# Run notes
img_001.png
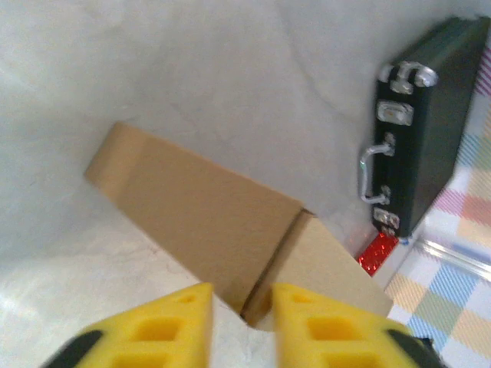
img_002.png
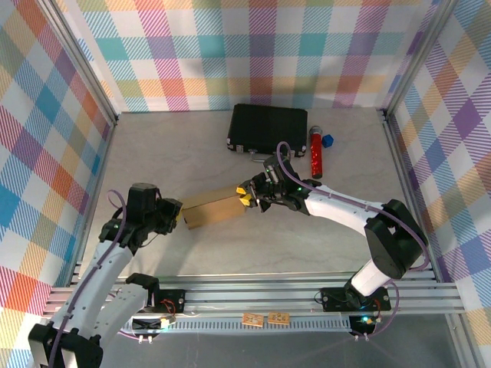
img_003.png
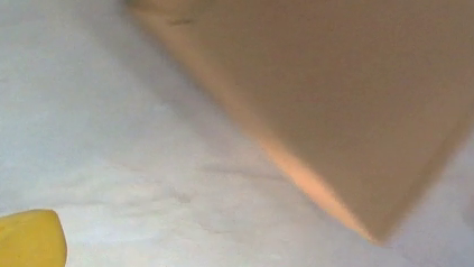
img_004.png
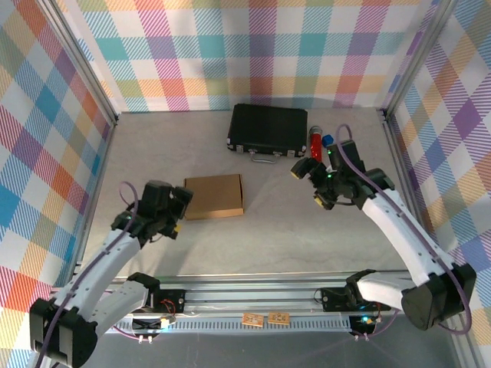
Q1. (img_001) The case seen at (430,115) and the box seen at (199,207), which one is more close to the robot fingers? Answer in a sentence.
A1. Of the two candidates, the case seen at (430,115) and the box seen at (199,207), the one nearest the TCP is the box.

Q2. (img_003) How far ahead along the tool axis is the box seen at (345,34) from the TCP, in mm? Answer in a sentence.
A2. The approach-axis offset between the TCP and the box seen at (345,34) is 110mm.

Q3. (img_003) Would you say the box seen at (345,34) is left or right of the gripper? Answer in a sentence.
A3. To reach the box seen at (345,34), the hand has to go right.

